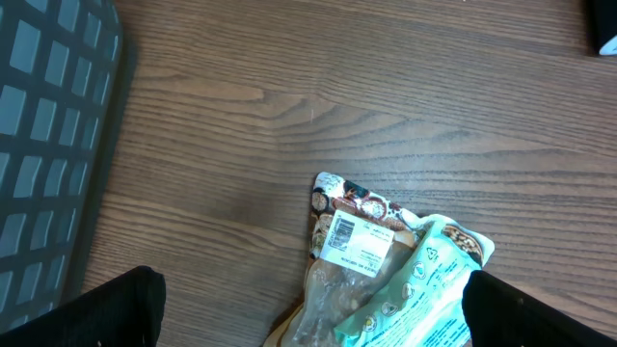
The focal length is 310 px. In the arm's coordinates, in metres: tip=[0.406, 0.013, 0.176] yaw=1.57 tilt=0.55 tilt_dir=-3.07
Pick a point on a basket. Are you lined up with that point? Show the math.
Basket: pixel (48, 145)
Going straight down, the gripper lands at: (316, 235)
Gap right in the picture ≈ -0.170 m
Gap up in the picture ≈ 0.059 m
Picture right, in the arm's axes = (cos(yaw), sin(yaw)) = (cos(1.57), sin(1.57)) = (0.001, 1.000)
Picture up, in the arm's axes = (-sin(yaw), cos(yaw)) = (-1.000, 0.001)
Move = gap right · picture right + gap up · picture up = -0.170 · (0.001, 1.000) + 0.059 · (-1.000, 0.001) = (-0.059, -0.170) m
Goal = tip + move = (0.406, 0.013) + (-0.059, -0.170) = (0.347, -0.157) m
Distance to move = √((-0.059)² + (-0.170)²) = 0.180 m
Lined up (within 0.02 m)? 0.180 ≥ 0.02, so no
